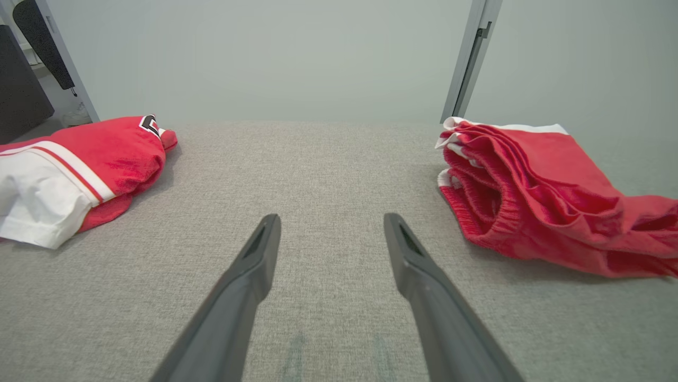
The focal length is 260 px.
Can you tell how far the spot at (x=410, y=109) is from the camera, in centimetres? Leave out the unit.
69.3
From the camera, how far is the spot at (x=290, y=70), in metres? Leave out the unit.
0.634
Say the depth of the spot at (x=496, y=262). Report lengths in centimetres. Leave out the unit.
19.0
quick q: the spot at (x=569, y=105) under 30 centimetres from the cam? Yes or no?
No
